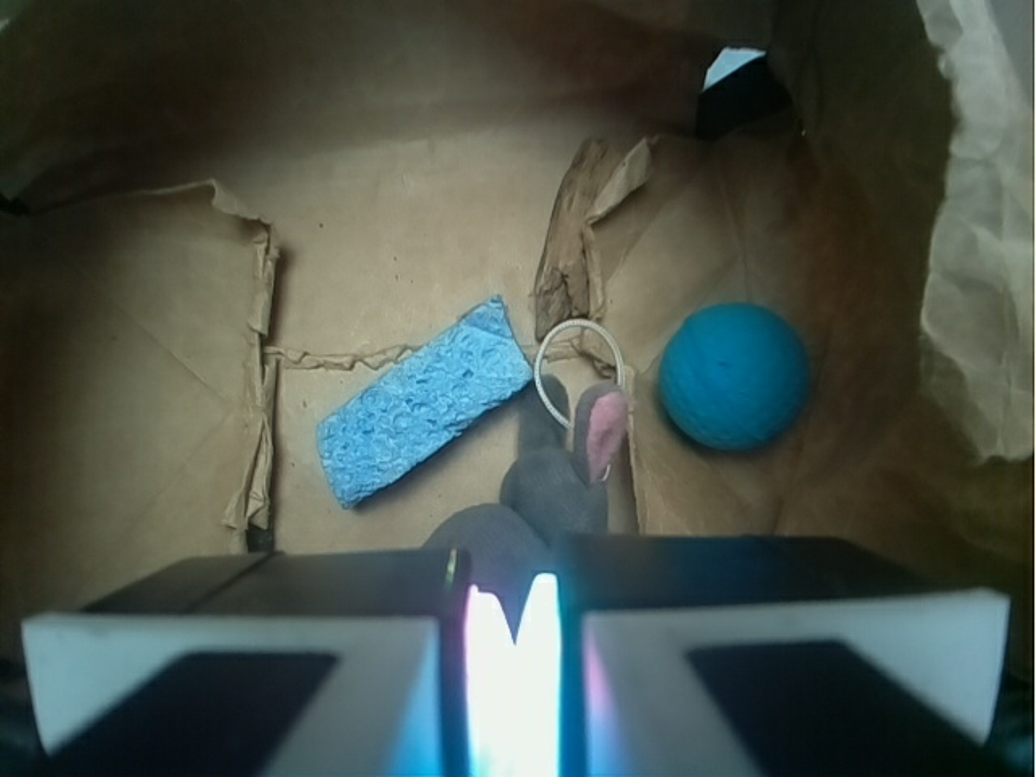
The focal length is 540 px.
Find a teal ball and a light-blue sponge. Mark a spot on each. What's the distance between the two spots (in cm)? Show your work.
Teal ball: pixel (734, 373), depth ≈ 14.0 cm
Light-blue sponge: pixel (424, 420), depth ≈ 15.3 cm
Offset in the image plane ≈ 8.4 cm
Depth offset = 15.3 − 14.0 = 1.3 cm
Total distance = √(offset in the image plane² + depth offset²) = √(8.4² + 1.3²) = 8.5 cm
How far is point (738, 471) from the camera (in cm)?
16.6
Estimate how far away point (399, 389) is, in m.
0.15
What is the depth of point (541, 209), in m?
0.18
